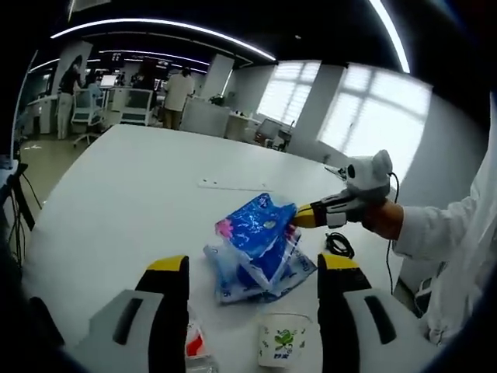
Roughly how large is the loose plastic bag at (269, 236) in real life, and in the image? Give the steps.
True span ~ 10.3 cm
Edge pixels: (244, 205), (288, 259)
Span in pixels = sqrt((288 - 244)**2 + (259 - 205)**2) = 70 px
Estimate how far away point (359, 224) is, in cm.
63.7
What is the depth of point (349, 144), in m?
2.30
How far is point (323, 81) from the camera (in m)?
2.61
